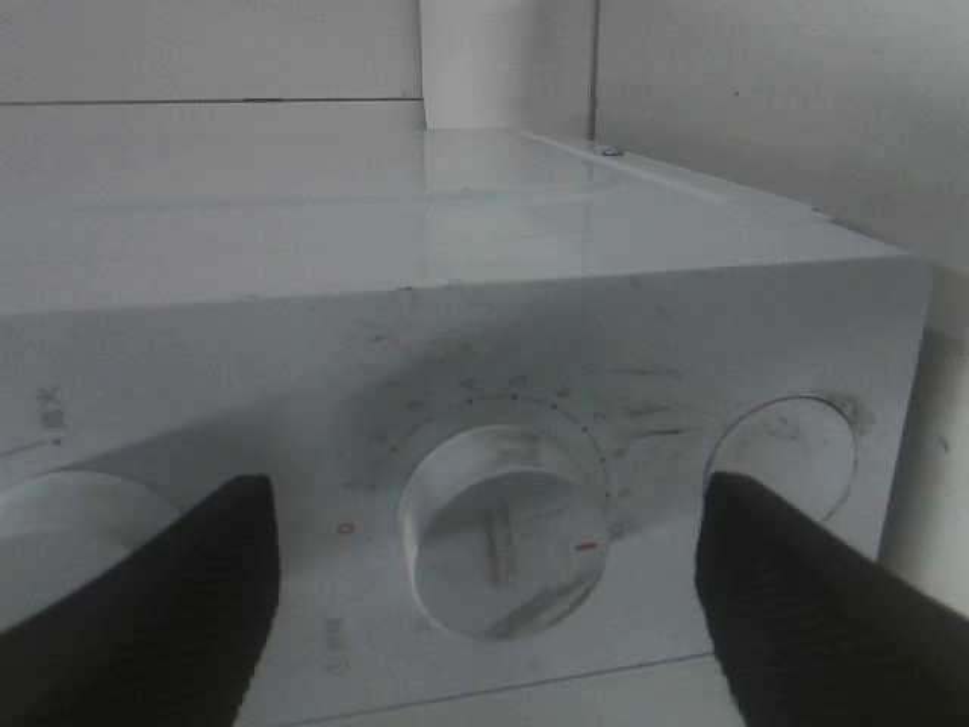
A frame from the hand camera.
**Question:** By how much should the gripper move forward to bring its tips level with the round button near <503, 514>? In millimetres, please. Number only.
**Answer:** 13

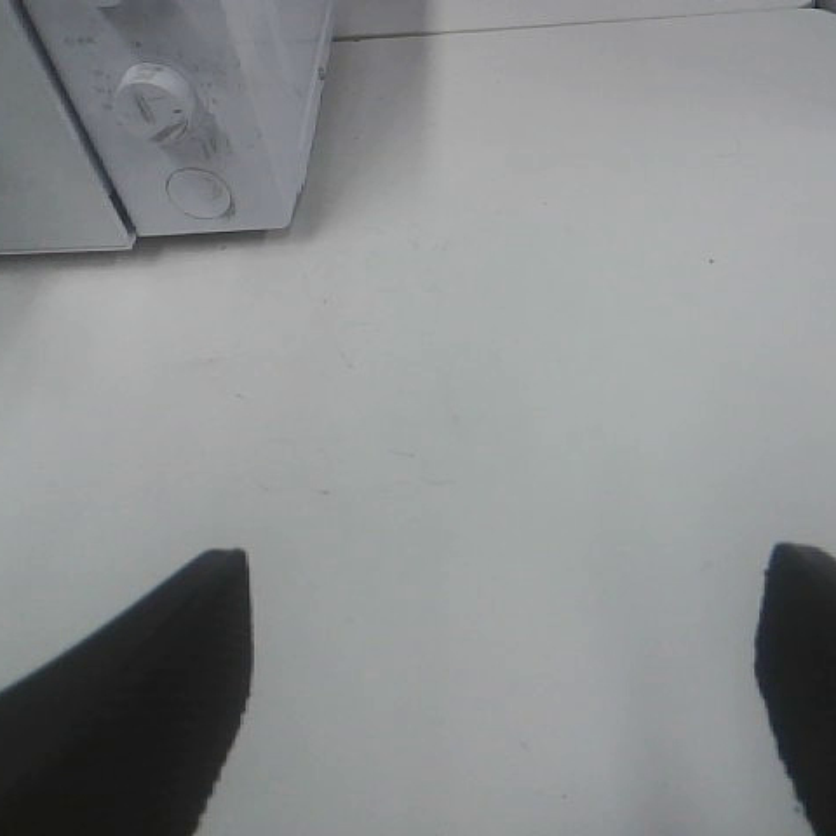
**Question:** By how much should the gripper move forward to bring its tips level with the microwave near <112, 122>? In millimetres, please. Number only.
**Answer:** 388

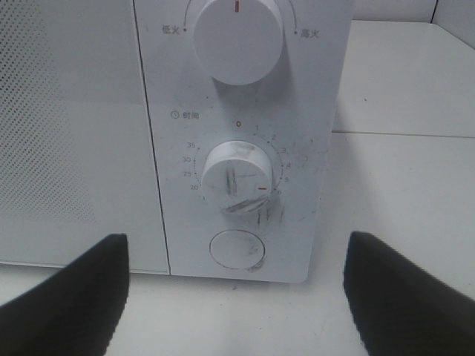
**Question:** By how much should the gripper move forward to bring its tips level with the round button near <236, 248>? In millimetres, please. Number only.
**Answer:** 102

